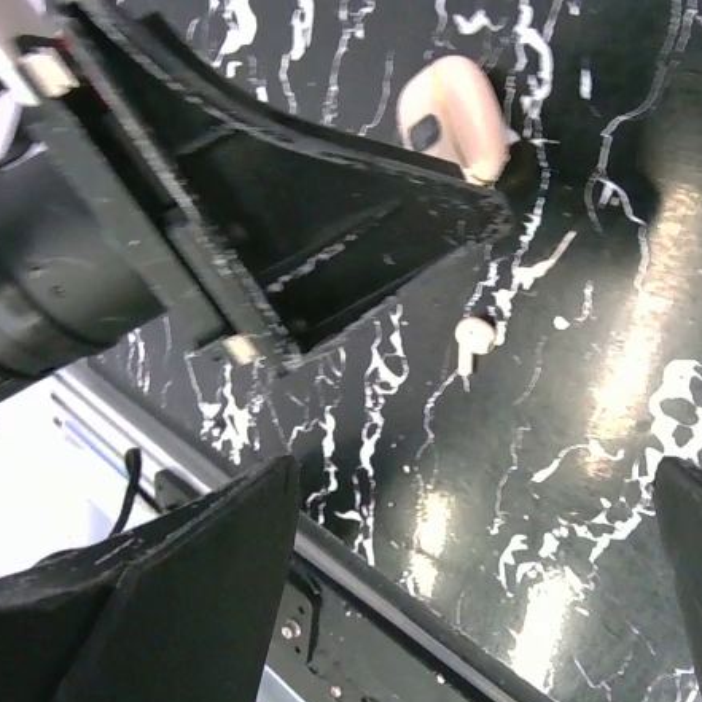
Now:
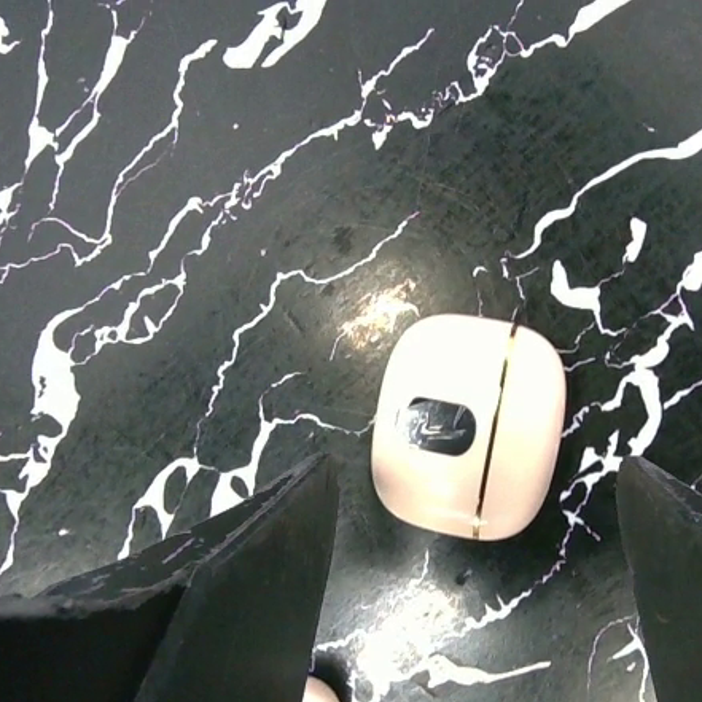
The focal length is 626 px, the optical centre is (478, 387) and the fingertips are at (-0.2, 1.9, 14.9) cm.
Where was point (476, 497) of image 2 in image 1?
[459, 154]
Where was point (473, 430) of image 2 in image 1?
[439, 122]
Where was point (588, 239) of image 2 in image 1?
out of view
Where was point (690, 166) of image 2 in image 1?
out of view
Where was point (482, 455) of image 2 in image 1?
[449, 131]
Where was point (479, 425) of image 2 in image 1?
[440, 117]
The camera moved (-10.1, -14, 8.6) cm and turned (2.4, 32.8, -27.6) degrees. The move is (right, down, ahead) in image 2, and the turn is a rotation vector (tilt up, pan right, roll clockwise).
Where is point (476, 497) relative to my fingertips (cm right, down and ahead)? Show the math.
In image 1: (459, 154)
Lens distortion: small
With the camera's turn undone = (459, 154) rotated by (-2.4, -32.8, 27.6) degrees = (201, 79)
Disparity in y = 79 - 497 = -418 px
Pixels from centre = 79 - 387 = -308 px
Depth = (focal length * move down - pixels from centre * move ahead) / disparity = (626 * (-14) - (-308) * 8.6) / (-418) = (-8764 - (-2648.8)) / (-418) = -6115.2 / (-418) = 14.6 cm
Right of the camera = (x - centre x) * depth / focal length = (476 - 478) * 14.6 / 626 = 0.0 cm
Down from the camera = (y - centre y) * depth / focal length = (497 - 387) * 14.6 / 626 = 2.6 cm
Offset = (right, down, depth) - fingertips = (0.0, 2.6, 14.6) - (-0.2, 1.9, 14.9) = (0.2, 0.7, -0.3) cm
Would closing now pinch that exact spot? yes
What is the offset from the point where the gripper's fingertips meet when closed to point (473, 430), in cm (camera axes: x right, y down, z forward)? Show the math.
In image 1: (439, 122)
Lens distortion: small
With the camera's turn undone = (439, 122) rotated by (-2.4, -32.8, 27.6) degrees = (198, 34)
Disparity in y = 34 - 430 = -396 px
Pixels from centre = 34 - 387 = -353 px
Depth = (focal length * move down - pixels from centre * move ahead) / disparity = (626 * (-14) - (-353) * 8.6) / (-396) = (-8764 - (-3035.8)) / (-396) = -5728.2 / (-396) = 14.5 cm
Right of the camera = (x - centre x) * depth / focal length = (473 - 478) * 14.5 / 626 = -0.1 cm
Down from the camera = (y - centre y) * depth / focal length = (430 - 387) * 14.5 / 626 = 1.0 cm
Offset = (right, down, depth) - fingertips = (-0.1, 1.0, 14.5) - (-0.2, 1.9, 14.9) = (0.1, -0.9, -0.4) cm
Would closing now pinch that exact spot? maybe
